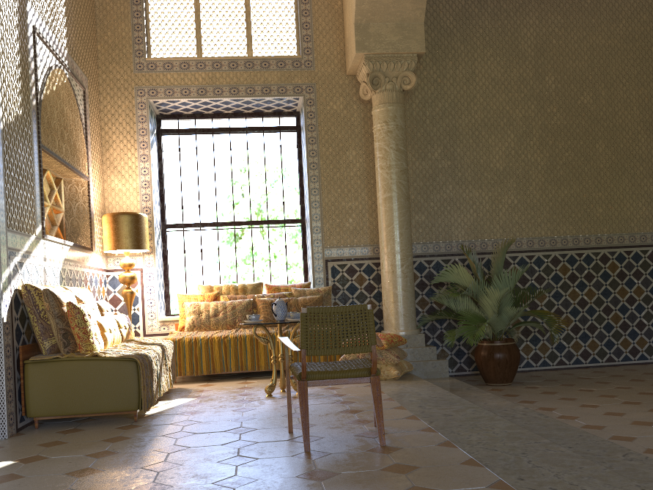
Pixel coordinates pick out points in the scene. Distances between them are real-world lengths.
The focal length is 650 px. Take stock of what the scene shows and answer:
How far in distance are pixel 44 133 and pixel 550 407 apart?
7.58 metres

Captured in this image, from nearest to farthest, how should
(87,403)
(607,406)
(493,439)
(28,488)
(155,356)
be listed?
(28,488)
(493,439)
(87,403)
(155,356)
(607,406)

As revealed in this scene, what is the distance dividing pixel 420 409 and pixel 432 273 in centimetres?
545

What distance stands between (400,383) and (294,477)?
4690 millimetres

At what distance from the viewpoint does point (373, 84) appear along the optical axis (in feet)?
37.4

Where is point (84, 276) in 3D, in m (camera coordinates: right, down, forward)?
(-3.73, 0.48, 9.97)

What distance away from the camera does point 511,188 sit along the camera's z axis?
12.5 m

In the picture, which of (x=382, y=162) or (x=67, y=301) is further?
(x=382, y=162)

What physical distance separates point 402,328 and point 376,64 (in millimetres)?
4546

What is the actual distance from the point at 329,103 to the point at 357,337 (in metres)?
7.57

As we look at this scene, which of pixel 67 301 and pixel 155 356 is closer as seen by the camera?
pixel 67 301

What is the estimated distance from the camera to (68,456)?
5571 millimetres

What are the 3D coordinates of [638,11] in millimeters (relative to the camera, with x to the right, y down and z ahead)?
(6101, -4547, 13053)

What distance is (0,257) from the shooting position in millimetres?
6583

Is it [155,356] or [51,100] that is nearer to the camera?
[155,356]

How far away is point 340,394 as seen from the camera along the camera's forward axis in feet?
27.3

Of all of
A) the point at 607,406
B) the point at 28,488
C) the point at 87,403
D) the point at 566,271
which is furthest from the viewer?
the point at 566,271

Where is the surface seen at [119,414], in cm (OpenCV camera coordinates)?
(-246, 201, 758)

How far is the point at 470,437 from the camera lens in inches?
219

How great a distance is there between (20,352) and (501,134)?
366 inches

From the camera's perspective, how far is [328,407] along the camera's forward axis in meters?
7.37

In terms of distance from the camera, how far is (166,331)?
37.9 ft

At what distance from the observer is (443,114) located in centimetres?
1245
